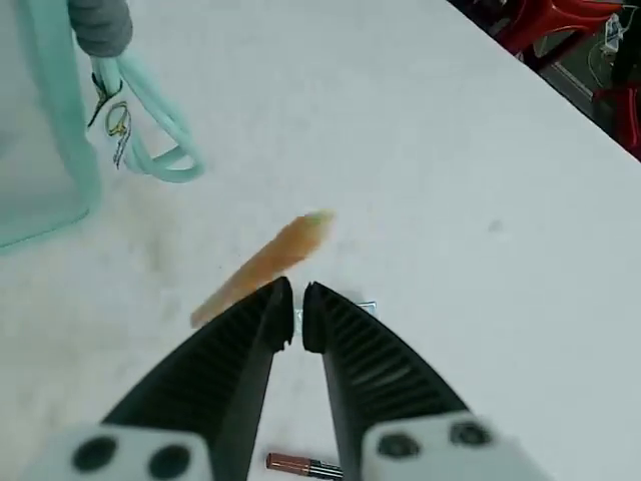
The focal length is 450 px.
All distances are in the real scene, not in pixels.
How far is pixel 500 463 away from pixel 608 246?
42.2 centimetres

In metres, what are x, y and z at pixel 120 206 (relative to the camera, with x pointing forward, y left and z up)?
(0.269, 0.125, 0.020)

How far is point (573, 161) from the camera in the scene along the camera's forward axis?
1.411 feet

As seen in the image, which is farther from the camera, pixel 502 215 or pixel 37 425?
pixel 502 215

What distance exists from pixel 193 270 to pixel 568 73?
1.661 metres

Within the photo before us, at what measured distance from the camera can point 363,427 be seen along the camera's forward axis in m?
0.085

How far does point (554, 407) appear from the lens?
1.184 ft

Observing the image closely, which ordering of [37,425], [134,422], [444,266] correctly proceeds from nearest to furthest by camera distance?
1. [134,422]
2. [37,425]
3. [444,266]

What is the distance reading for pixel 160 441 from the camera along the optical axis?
0.259ft

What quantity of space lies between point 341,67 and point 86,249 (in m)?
0.221

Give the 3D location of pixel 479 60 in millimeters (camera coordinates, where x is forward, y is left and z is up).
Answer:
(407, -132, 162)

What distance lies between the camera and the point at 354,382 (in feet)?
0.317

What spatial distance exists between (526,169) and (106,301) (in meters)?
0.348

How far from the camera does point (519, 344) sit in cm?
36.1

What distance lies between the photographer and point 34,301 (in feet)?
0.790

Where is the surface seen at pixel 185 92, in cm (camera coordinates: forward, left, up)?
(29.8, 9.6, 9.7)

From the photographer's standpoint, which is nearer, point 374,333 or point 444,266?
point 374,333

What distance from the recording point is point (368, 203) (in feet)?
1.096

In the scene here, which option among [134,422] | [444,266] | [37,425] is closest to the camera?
[134,422]

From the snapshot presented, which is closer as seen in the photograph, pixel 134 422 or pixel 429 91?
pixel 134 422

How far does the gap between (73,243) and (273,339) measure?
184 mm

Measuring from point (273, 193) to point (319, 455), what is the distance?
17.1cm

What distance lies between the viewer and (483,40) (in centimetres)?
41.3
